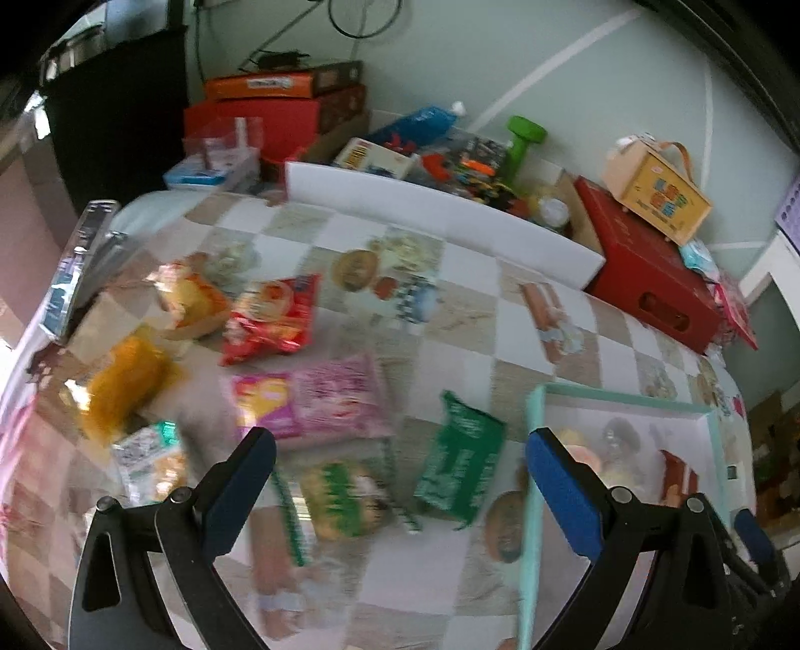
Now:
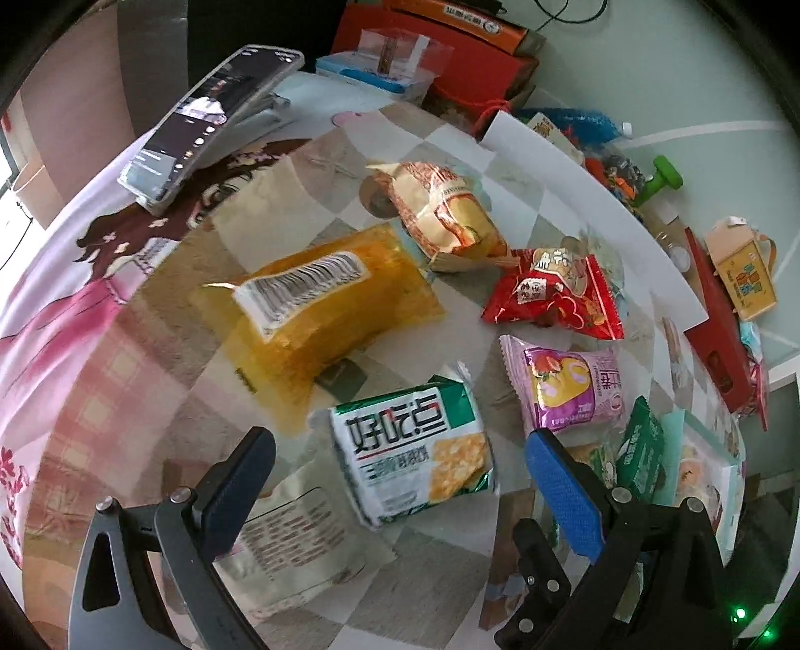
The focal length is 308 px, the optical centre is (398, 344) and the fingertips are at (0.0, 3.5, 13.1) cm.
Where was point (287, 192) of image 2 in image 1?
[110, 315]
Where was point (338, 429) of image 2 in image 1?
[116, 455]
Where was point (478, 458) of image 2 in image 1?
[179, 469]
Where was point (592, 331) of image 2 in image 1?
[284, 347]
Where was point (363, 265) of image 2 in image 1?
[113, 356]
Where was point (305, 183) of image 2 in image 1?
[121, 304]
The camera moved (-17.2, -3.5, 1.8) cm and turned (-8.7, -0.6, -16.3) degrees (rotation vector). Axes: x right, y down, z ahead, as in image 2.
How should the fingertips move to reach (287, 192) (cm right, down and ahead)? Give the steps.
Same point in image 1: (110, 315)
Lens distortion: too large to triangulate
Estimated depth ~ 15.8 cm
Right of the camera ~ -6.6 cm
Down from the camera ~ -9.0 cm
Offset = (right, down, depth) - fingertips = (-6.6, -9.0, 15.8) - (0.0, 3.5, 13.1) = (-6.6, -12.5, 2.7) cm
Between the fingers? no
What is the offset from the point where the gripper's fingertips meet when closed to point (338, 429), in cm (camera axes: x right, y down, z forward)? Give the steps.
Same point in image 1: (116, 455)
Lens distortion: too large to triangulate
Estimated depth ~ 11.8 cm
Right of the camera ~ -2.4 cm
Down from the camera ~ 3.4 cm
Offset = (right, down, depth) - fingertips = (-2.4, 3.4, 11.8) - (0.0, 3.5, 13.1) = (-2.4, -0.1, -1.3) cm
Between the fingers? maybe
